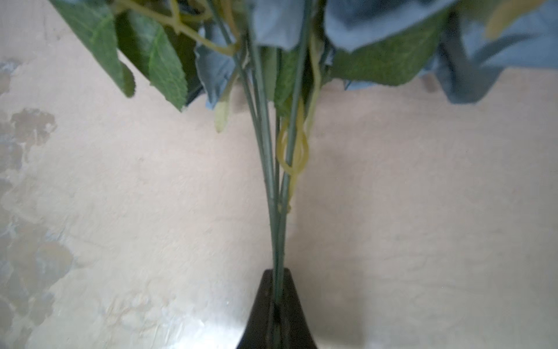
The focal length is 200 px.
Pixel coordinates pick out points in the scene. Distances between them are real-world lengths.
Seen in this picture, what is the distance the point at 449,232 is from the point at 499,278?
0.026 metres

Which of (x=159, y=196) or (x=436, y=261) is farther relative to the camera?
(x=159, y=196)

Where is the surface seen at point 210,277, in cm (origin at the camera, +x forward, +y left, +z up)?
(10.6, 3.5, -5.3)

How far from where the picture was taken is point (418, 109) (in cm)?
9.8

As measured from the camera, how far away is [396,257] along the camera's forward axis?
94mm

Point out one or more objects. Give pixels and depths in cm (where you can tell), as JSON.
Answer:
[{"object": "dusty-blue roses", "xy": [377, 24]}, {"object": "table", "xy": [423, 211], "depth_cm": 9.4}]

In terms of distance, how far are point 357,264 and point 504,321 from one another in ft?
0.209

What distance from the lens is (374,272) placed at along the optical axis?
9.4 cm

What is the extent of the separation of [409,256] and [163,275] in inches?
5.05

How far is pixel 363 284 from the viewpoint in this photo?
0.095m

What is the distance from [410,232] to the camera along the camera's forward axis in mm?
94

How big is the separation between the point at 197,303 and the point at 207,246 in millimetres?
28

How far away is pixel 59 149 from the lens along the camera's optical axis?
0.128 m

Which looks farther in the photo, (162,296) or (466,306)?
(162,296)

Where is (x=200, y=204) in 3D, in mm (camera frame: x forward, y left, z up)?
(110, 42, -17)

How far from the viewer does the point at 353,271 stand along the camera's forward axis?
9.6 centimetres

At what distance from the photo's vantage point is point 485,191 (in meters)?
0.091
